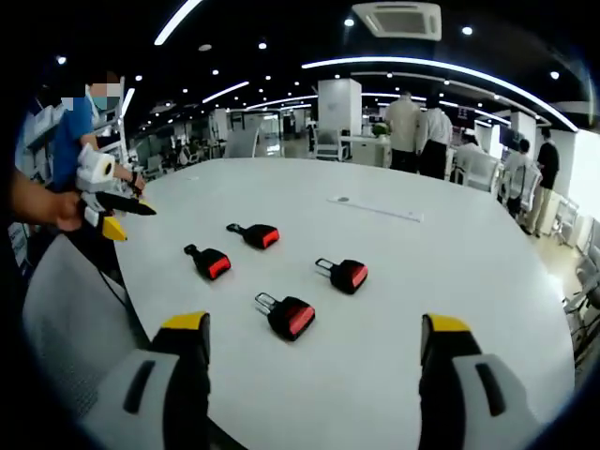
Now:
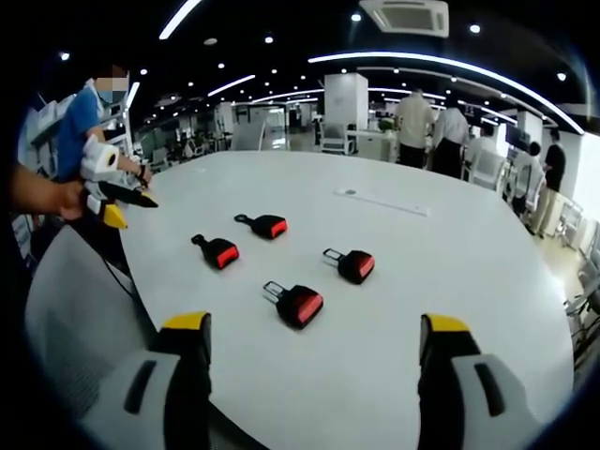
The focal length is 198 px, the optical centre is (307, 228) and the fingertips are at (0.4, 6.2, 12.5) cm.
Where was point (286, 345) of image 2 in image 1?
[278, 357]
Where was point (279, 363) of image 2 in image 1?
[272, 375]
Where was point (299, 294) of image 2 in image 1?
[291, 306]
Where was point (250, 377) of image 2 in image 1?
[244, 389]
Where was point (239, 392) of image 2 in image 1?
[233, 403]
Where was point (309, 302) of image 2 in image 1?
[301, 314]
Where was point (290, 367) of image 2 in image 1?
[283, 379]
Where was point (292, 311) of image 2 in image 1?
[284, 323]
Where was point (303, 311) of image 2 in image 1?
[295, 323]
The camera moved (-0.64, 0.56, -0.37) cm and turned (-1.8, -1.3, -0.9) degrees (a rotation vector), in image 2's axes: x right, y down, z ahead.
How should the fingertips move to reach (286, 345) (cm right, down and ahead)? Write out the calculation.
Match in image 1: (278, 357)
Lens distortion: too large to triangulate
Depth by eye ≈ 20.5 cm
Right of the camera ≈ -2.5 cm
Down from the camera ≈ 13.8 cm
From the fingertips = (right, down, depth) - fingertips = (-2.5, 13.8, 20.5) - (0.4, 6.2, 12.5) = (-2.9, 7.6, 8.0) cm
Would closing now pinch that exact spot? no
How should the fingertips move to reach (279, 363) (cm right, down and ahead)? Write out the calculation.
Match in image 1: (272, 375)
Lens distortion: too large to triangulate
Depth by eye ≈ 18.4 cm
Right of the camera ≈ -3.1 cm
Down from the camera ≈ 15.1 cm
From the fingertips = (right, down, depth) - fingertips = (-3.1, 15.1, 18.4) - (0.4, 6.2, 12.5) = (-3.5, 8.9, 5.9) cm
Would closing now pinch that exact spot? no
